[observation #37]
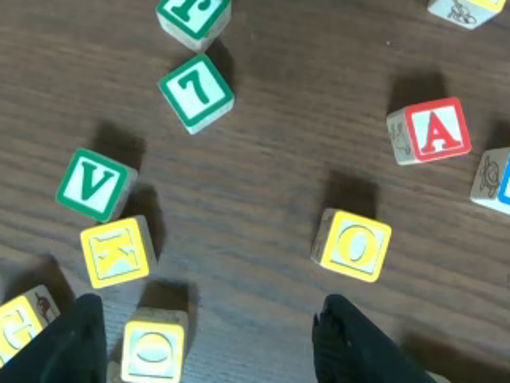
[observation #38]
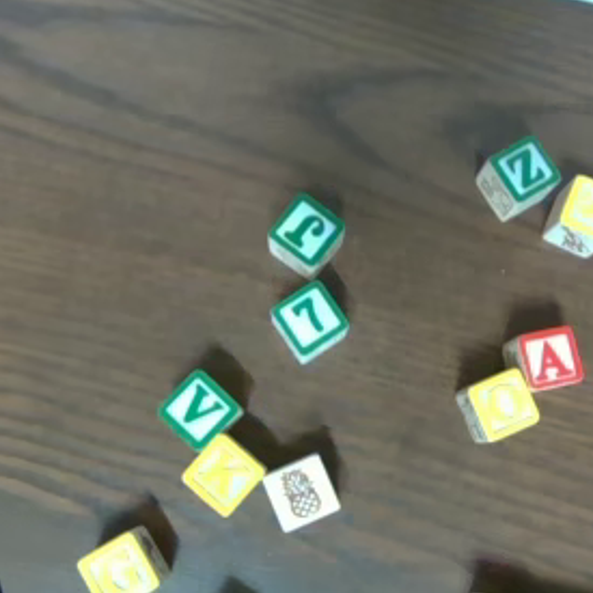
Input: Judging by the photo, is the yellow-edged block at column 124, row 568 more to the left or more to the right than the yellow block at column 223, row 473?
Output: left
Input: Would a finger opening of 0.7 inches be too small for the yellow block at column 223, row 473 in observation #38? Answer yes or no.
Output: yes
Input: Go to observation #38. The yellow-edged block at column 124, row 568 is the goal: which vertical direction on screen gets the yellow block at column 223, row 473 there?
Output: down
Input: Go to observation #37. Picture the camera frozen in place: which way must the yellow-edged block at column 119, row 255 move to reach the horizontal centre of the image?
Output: right
